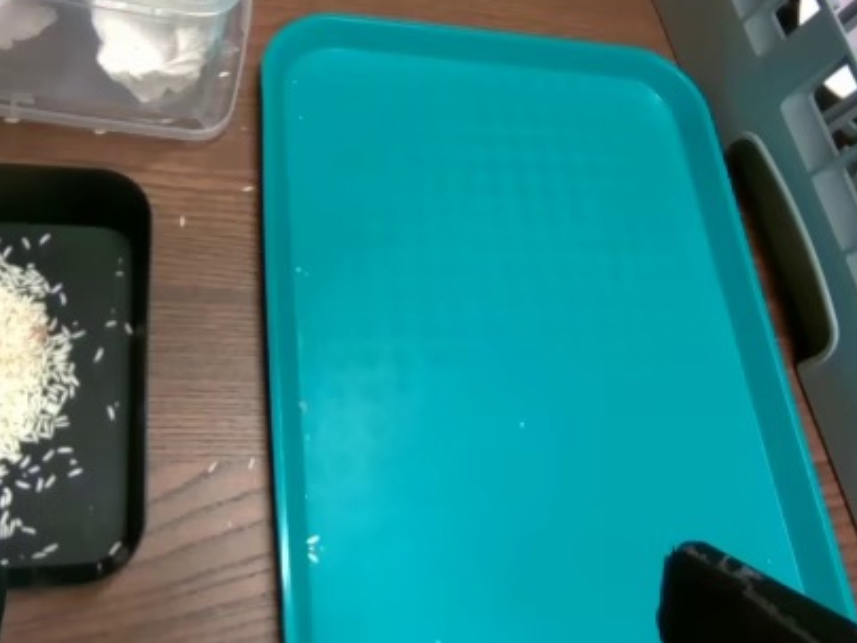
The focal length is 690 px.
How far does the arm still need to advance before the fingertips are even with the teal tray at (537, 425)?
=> Something like 9.4 in.
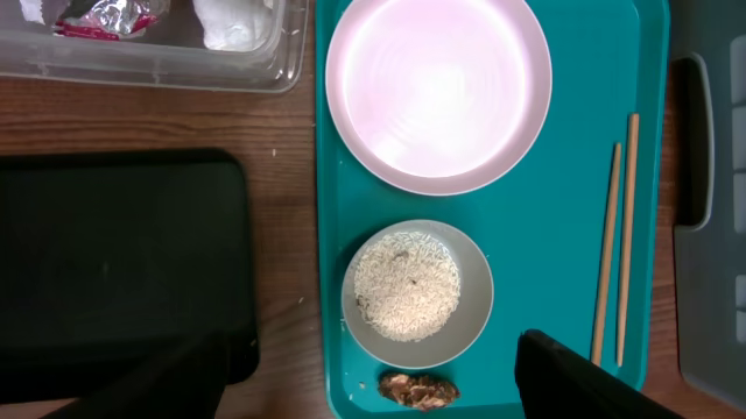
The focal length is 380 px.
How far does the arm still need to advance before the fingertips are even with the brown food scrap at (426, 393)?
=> Something like 6.1 in.
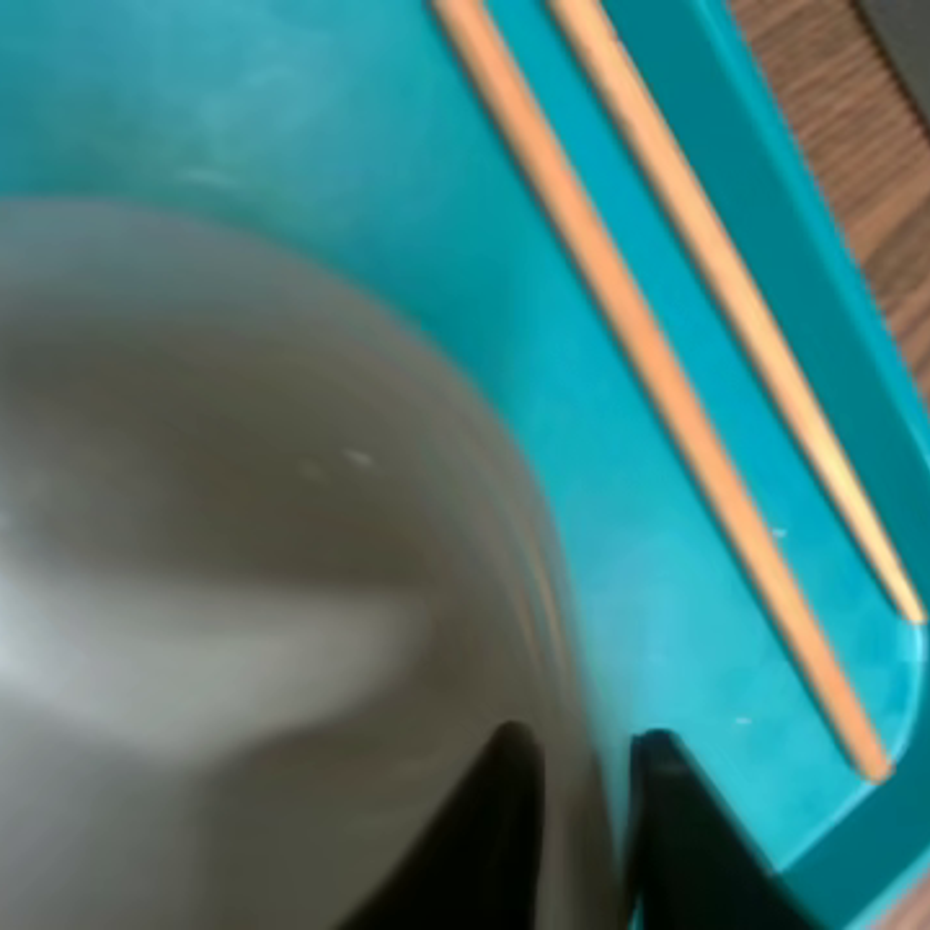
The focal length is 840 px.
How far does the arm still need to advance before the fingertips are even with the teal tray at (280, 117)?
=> Something like 2.8 in.
